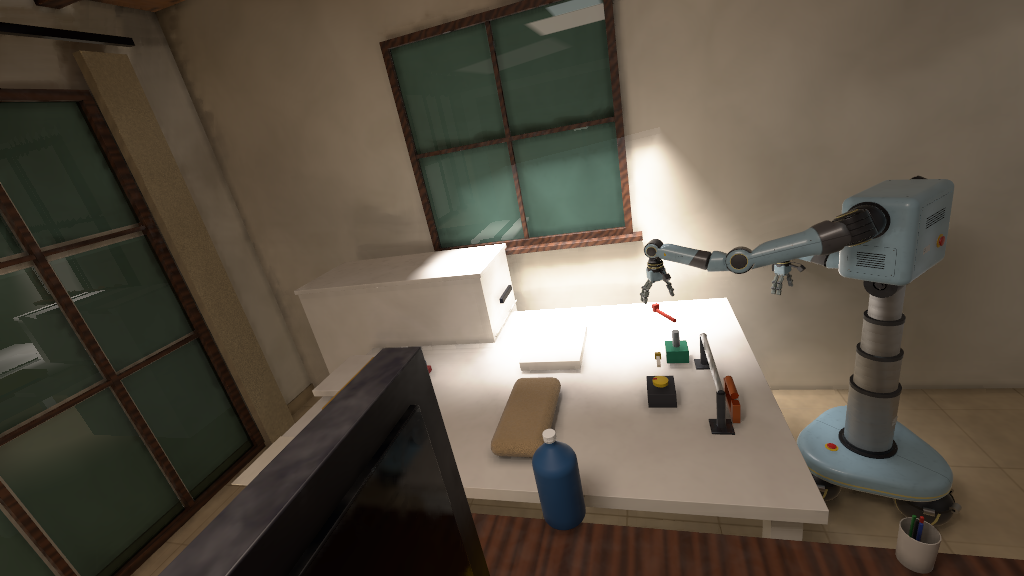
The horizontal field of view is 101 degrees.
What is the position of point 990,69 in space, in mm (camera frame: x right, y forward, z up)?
(2037, 1822, 930)

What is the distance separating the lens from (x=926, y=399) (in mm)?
2336

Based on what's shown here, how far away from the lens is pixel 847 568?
0.934 m

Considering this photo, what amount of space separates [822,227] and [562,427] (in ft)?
3.668

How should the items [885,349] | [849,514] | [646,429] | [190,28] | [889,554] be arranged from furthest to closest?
1. [190,28]
2. [849,514]
3. [885,349]
4. [646,429]
5. [889,554]

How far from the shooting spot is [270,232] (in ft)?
10.194

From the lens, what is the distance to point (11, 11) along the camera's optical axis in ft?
6.677

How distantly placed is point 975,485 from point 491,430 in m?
2.109

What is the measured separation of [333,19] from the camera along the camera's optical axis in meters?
2.408

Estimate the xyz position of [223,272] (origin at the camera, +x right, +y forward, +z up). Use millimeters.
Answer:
(-1890, 2805, 102)

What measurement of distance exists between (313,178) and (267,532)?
9.695 ft

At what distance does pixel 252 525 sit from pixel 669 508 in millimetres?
1232

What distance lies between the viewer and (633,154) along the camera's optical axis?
7.548 ft

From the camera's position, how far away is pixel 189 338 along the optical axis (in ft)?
8.687

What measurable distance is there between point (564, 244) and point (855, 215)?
138.4 cm

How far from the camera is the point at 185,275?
260.6 centimetres

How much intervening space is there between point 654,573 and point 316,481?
986 millimetres

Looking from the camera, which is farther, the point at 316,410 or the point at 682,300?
the point at 682,300

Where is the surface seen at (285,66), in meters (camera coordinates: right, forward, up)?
(-1.368, 2.586, 1.338)

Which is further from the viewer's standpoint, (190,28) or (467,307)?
(190,28)

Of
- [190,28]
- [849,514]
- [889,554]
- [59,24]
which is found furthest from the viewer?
[190,28]

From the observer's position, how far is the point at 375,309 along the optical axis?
7.914ft

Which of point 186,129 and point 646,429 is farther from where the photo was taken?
point 186,129
